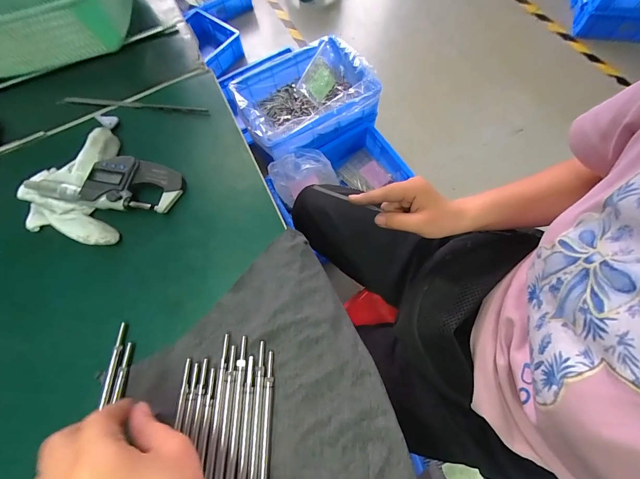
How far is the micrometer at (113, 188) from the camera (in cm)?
29.8
